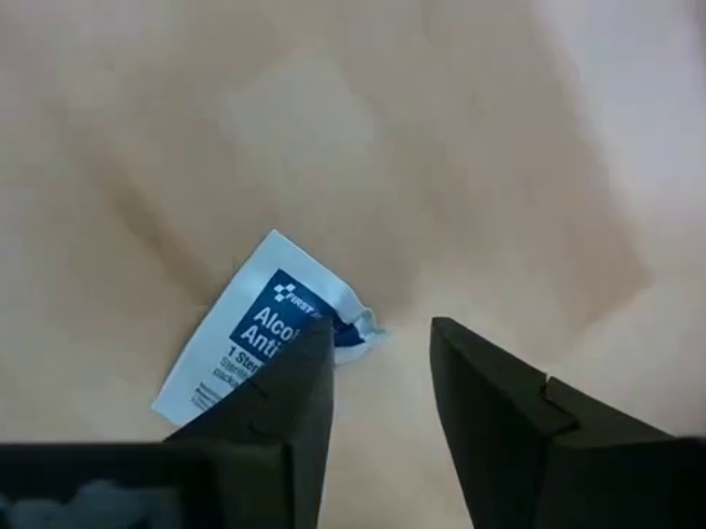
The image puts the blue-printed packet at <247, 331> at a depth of 107 millimeters.
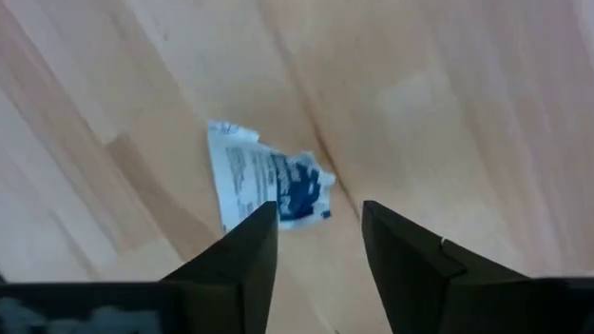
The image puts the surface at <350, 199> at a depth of 125 millimeters.
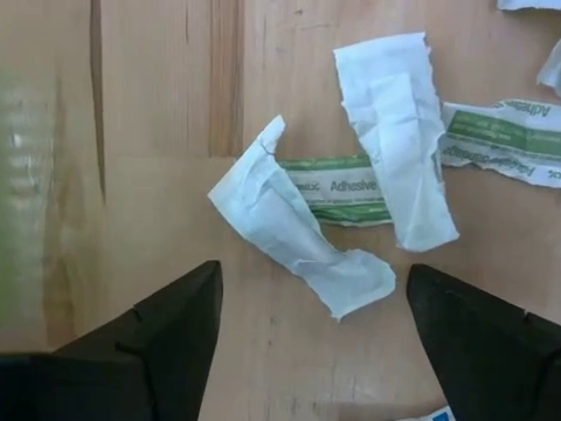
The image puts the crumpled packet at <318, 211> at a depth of 108 millimeters.
